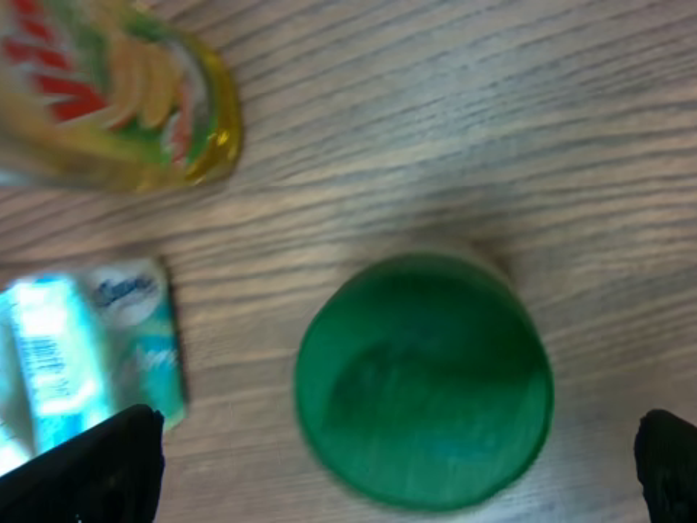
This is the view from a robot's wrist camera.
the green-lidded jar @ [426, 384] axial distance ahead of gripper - 1.9 centimeters
